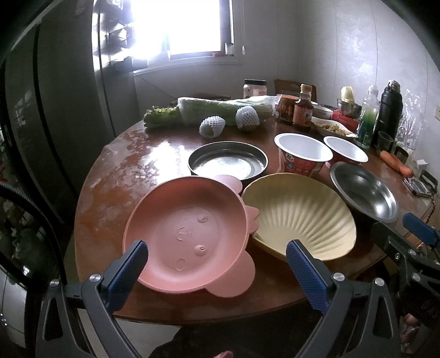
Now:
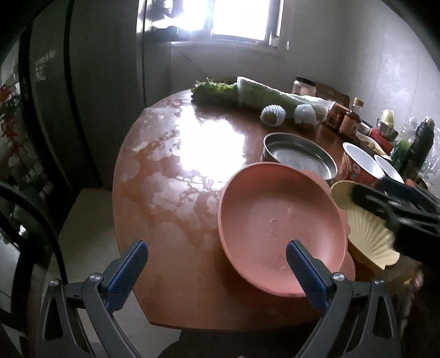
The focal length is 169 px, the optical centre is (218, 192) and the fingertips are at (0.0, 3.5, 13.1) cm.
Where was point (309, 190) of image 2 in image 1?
[219, 194]
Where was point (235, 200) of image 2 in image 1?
[146, 217]
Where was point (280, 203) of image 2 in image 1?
[192, 211]
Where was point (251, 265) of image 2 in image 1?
[150, 271]
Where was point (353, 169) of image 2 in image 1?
[287, 159]
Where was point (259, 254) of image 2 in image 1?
[161, 261]
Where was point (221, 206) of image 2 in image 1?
[128, 226]
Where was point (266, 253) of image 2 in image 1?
[168, 259]
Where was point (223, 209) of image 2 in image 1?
[132, 228]
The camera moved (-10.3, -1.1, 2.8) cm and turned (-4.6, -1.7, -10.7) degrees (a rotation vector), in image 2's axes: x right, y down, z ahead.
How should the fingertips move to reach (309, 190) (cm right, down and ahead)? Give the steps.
In image 1: (219, 194)
Lens distortion: too large to triangulate
Depth by eye ≈ 18.6 cm
Right of the camera ≈ 11.2 cm
Down from the camera ≈ -0.2 cm
Offset = (right, down, depth) - fingertips = (11.2, -0.2, 18.6) - (0.0, 3.5, 13.1) = (11.2, -3.7, 5.5) cm
Would the fingertips close on that exact spot? no
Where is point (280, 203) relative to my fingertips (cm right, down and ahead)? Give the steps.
In image 1: (192, 211)
Lens distortion: small
Corrected for the turn = (192, 211) rotated by (4.6, 1.7, 10.7) degrees = (195, 193)
Shift in x = 195 - 280 = -85 px
Pixels from centre = 195 - 218 = -23 px
Depth = (focal length × move right - pixels from centre × move ahead) / shift = (169 × (-10.3) - (-23) × 2.8) / (-85) = (-1740.7 - (-64.4)) / (-85) = -1676.3 / (-85) = 19.7 cm
Right of the camera ≈ 7.7 cm
Down from the camera ≈ 1.4 cm
Offset = (right, down, depth) - fingertips = (7.7, 1.4, 19.7) - (0.0, 3.5, 13.1) = (7.7, -2.1, 6.6) cm
Would the fingertips close on that exact spot? no
